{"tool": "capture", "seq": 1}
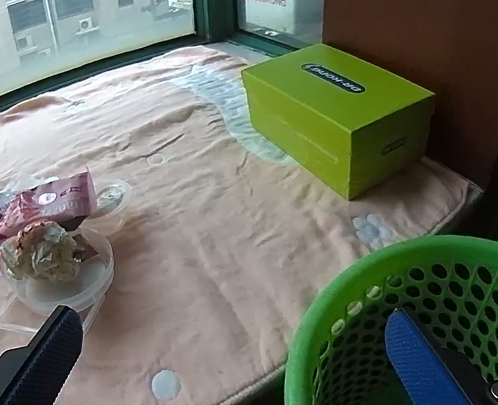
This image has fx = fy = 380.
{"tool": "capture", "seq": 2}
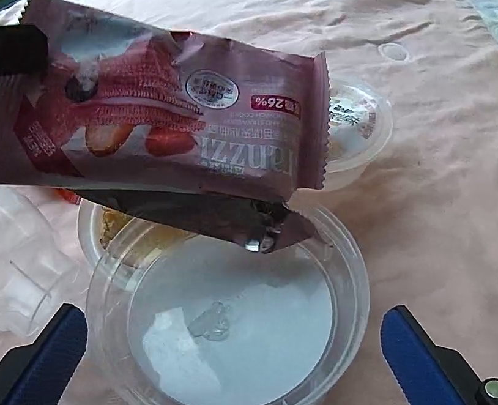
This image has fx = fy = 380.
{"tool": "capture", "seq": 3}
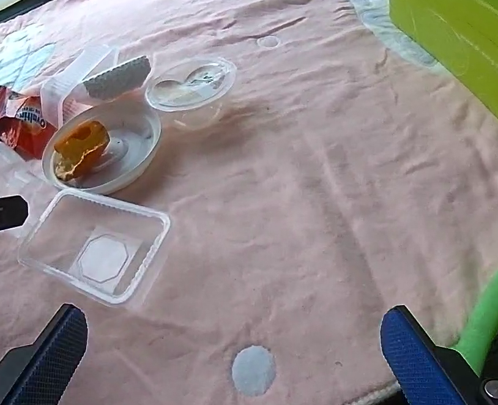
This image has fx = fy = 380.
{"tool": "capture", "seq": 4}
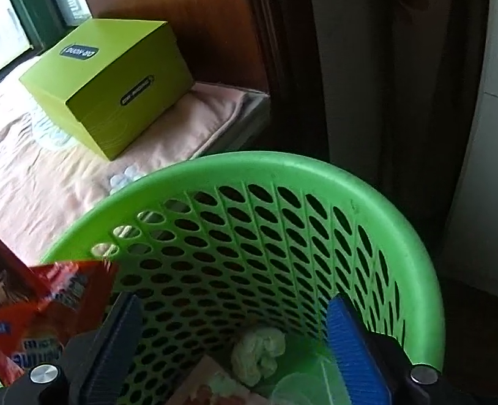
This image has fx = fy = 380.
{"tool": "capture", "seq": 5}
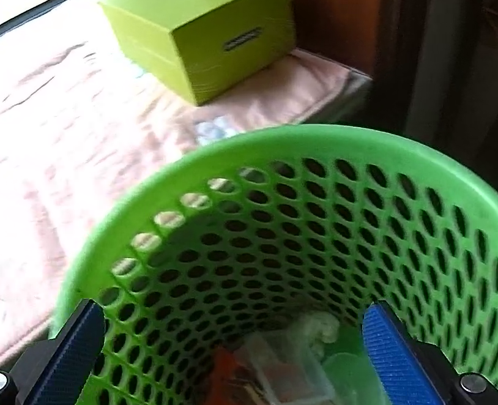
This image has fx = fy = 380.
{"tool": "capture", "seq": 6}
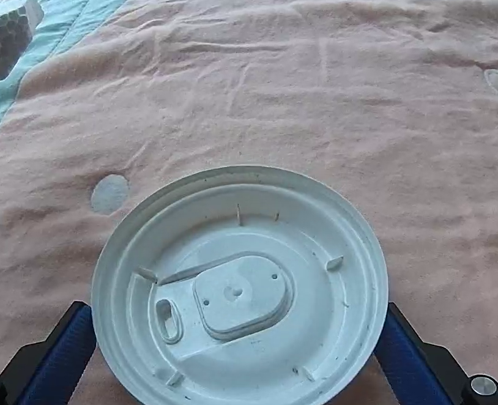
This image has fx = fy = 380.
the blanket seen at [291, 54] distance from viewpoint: 8.1 inches.
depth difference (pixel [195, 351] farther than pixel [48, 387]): 1.3 inches.
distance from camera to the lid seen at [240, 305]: 4.6 inches.
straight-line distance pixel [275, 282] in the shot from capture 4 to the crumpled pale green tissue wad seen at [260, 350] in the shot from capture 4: 3.2 inches.
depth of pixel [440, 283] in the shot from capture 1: 12.2 inches.
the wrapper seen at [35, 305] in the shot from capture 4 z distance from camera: 5.5 inches.
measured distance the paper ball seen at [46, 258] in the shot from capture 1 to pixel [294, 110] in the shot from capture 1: 11.6 inches.
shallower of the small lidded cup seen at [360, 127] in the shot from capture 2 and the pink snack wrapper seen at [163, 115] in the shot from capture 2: The pink snack wrapper.
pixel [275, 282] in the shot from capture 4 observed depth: 13.7 inches.
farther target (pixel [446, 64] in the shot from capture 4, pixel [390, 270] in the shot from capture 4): Pixel [446, 64] in the shot from capture 4.
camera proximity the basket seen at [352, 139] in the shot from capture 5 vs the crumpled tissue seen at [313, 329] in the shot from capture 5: The basket.
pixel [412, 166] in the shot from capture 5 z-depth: 9.5 inches.
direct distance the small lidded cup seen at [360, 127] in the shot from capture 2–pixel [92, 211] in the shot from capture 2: 5.2 inches.
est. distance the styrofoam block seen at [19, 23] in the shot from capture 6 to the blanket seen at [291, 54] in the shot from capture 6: 5.9 inches.
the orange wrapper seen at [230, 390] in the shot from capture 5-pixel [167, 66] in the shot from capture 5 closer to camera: The orange wrapper seen at [230, 390] in the shot from capture 5.
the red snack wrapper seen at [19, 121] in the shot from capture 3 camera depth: 10.9 inches.
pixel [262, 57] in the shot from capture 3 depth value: 13.3 inches.
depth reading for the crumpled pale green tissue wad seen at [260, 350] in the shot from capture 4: 14.4 inches.
